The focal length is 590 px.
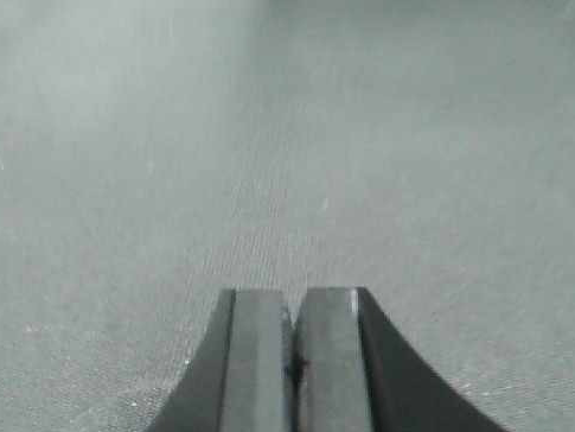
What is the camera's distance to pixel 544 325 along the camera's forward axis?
1.019 ft

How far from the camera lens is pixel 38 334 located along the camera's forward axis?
0.289m

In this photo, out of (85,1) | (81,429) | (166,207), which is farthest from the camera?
(85,1)

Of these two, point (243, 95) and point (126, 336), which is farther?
point (243, 95)

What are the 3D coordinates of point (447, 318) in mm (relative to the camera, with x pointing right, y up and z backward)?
(83, -53, -310)

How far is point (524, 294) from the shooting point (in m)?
0.324

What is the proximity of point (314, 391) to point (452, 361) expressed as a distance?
225 mm

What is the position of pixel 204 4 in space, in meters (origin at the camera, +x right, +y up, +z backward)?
(-0.077, 0.197, -0.531)

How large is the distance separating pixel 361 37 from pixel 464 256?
24.8 centimetres

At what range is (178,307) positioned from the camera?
305mm

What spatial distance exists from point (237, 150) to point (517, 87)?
237 millimetres

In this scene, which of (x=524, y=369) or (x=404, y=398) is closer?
(x=404, y=398)

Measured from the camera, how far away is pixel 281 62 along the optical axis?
471mm

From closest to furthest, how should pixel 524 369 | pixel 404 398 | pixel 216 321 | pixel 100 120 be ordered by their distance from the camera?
pixel 404 398
pixel 216 321
pixel 524 369
pixel 100 120

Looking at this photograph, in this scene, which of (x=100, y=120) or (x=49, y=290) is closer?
(x=49, y=290)

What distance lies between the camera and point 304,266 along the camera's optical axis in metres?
0.329

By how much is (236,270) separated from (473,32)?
0.339 meters

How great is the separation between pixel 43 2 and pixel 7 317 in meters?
0.335

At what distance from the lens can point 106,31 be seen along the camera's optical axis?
489mm

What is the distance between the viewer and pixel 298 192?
0.368m

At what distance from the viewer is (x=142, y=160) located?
0.380 metres

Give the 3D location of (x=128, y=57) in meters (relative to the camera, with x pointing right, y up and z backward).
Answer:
(-0.127, 0.127, -0.462)

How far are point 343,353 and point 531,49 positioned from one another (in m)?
0.489
